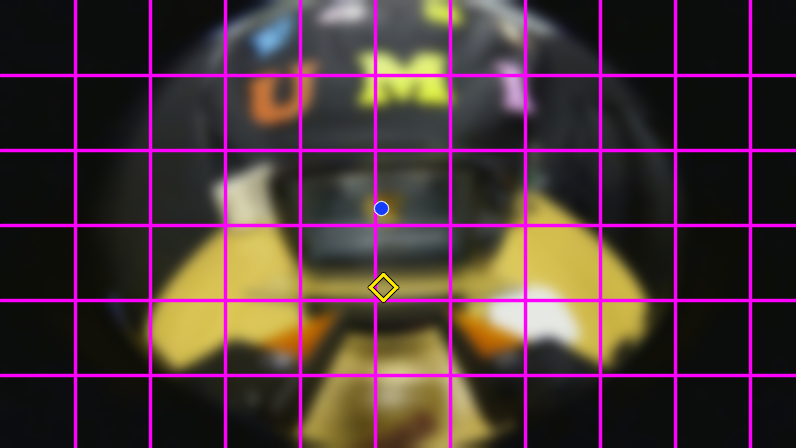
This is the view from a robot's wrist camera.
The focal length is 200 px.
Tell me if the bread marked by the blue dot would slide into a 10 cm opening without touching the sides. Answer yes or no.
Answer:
yes
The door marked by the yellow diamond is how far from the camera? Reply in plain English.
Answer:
Roughly 28.8 cm.
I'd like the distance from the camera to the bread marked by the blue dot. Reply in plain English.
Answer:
Somewhere near 32.2 cm.
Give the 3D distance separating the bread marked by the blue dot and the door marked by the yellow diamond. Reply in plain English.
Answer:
Roughly 14.4 cm in a straight line.
